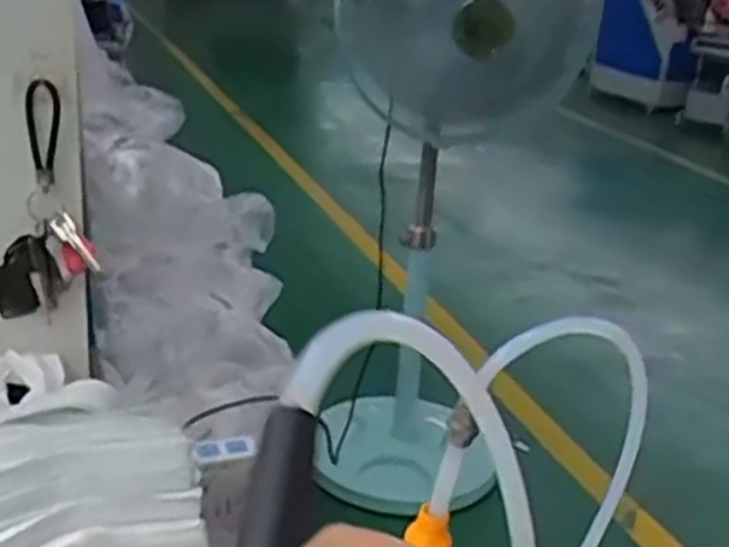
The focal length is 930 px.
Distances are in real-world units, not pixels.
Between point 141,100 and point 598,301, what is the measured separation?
1361mm

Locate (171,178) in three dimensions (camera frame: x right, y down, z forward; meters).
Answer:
(-0.403, -0.198, 1.950)

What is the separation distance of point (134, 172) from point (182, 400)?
0.662 m

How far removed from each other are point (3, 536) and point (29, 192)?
0.276 meters

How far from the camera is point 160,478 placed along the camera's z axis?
0.668 meters

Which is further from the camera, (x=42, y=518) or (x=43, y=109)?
(x=43, y=109)

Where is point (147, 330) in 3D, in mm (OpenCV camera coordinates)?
(-380, 100, 1638)

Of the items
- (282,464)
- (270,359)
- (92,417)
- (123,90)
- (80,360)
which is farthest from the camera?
(123,90)

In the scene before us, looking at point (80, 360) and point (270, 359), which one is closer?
point (80, 360)

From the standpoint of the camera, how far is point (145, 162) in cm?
195.6

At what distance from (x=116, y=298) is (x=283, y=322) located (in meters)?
1.230

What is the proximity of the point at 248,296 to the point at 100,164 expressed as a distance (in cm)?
40.7

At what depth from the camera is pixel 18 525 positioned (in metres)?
0.609

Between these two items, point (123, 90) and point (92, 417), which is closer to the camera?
point (92, 417)

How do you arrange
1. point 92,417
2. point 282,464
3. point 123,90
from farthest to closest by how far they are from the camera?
point 123,90 → point 92,417 → point 282,464

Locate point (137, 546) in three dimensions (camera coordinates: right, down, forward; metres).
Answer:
(-0.156, 0.188, 0.645)

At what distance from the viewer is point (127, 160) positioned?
6.596 ft

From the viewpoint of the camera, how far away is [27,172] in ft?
2.433

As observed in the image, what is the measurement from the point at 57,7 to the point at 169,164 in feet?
4.210

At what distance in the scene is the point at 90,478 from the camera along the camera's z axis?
63.3 cm

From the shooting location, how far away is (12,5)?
26.96 inches

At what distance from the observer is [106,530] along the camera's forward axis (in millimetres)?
636

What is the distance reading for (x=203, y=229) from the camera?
1967mm
